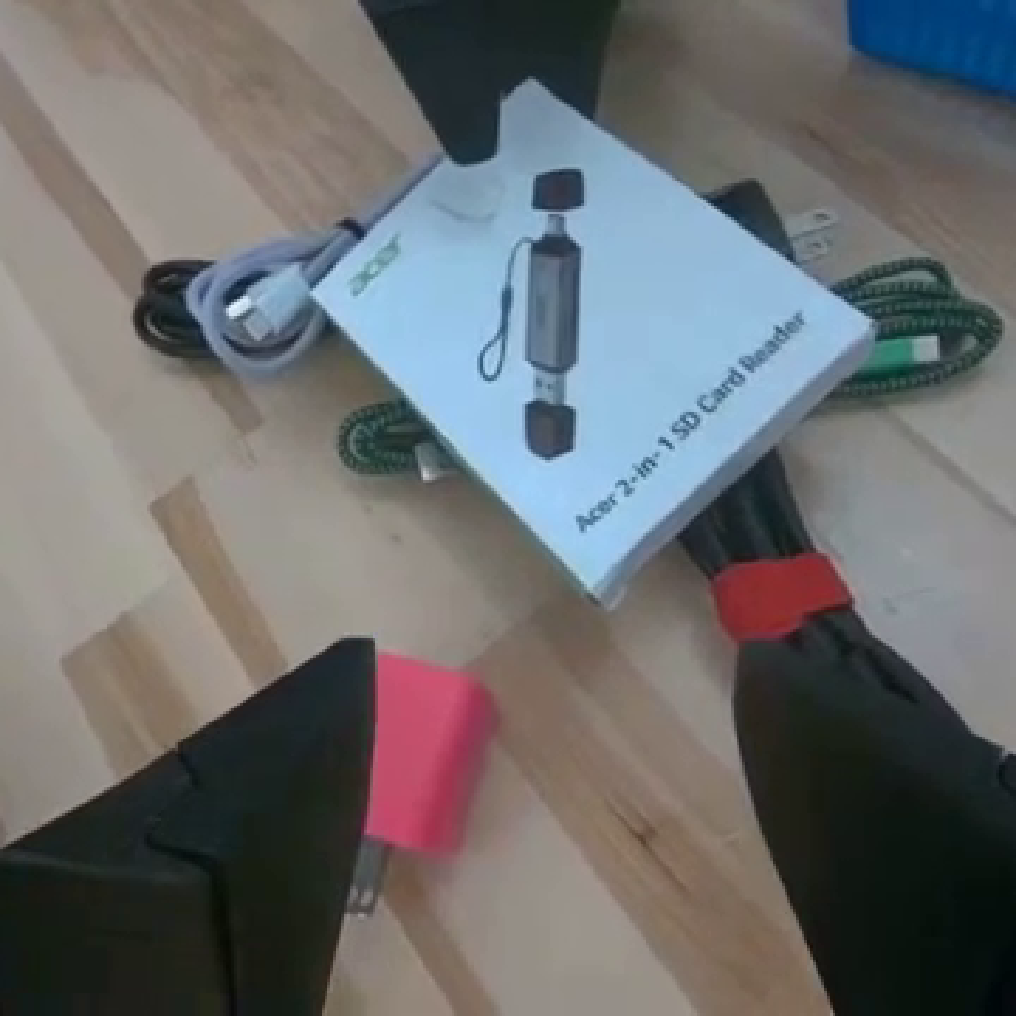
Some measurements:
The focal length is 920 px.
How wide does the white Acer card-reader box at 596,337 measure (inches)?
3.3 in
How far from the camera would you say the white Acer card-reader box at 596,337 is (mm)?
215 mm
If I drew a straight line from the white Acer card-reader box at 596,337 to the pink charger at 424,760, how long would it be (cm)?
10.3 cm
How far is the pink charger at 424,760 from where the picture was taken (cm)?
19.6 cm
